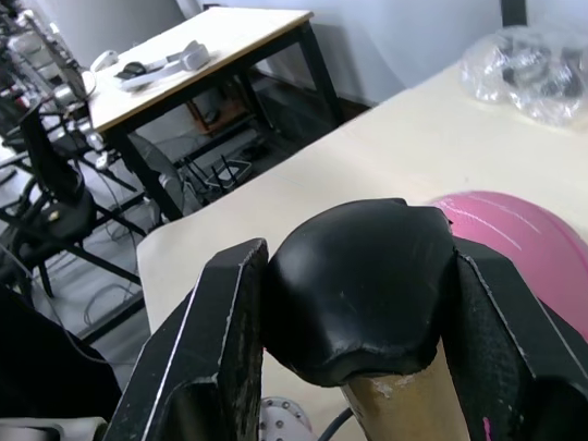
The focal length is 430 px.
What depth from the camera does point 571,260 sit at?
9.87 inches

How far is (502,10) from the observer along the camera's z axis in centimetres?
87.3

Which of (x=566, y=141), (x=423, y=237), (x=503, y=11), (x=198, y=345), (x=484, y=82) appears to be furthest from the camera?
(x=503, y=11)

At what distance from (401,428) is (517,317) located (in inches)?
1.76

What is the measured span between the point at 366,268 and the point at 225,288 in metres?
0.025

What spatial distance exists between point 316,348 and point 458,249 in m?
0.034

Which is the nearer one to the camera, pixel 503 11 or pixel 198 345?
pixel 198 345

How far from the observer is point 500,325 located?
0.063 metres

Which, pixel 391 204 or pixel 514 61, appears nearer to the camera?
pixel 391 204

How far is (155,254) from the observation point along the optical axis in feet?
2.368

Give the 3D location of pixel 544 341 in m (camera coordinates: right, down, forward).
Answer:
(0.036, 0.017, 0.060)

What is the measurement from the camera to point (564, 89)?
22.11 inches

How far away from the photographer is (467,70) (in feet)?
2.342

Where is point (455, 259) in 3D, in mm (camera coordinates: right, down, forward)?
(32, 8, 82)

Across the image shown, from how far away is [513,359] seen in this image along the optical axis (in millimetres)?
60

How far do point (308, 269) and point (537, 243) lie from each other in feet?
0.735

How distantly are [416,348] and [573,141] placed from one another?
1.899 ft

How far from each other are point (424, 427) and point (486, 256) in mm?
43

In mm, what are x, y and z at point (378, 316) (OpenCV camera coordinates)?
(14, 16, 72)

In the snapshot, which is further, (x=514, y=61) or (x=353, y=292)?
(x=514, y=61)

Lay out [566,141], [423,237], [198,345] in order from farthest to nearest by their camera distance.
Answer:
[566,141], [423,237], [198,345]

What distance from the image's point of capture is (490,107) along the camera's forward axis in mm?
660

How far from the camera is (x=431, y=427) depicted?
0.094 metres
